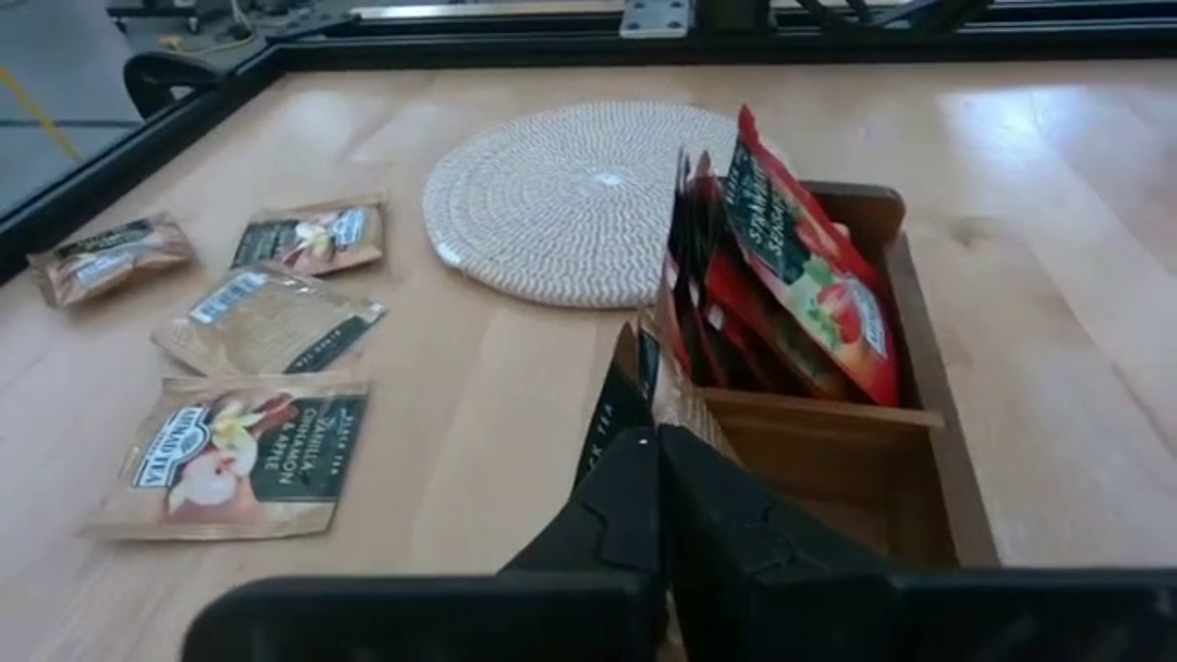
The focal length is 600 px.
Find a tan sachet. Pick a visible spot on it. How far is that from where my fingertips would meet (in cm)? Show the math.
Where the fingertips would meet: at (648, 441), depth: about 11.0 cm
Tan sachet: at (276, 322), depth: about 24.8 cm
Forward = object depth - fingertip depth = 24.8 - 11.0 = 13.8 cm
Right of the fingertips: about -14.3 cm
Down from the fingertips: about -2.5 cm
Straight-line distance = sqrt(forward^2 + right^2 + down^2) = sqrt(13.8^2 + (-14.3)^2 + (-2.5)^2) = 20.0 cm
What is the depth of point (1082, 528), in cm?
17.0
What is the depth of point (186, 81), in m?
0.425
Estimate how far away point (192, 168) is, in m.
0.374
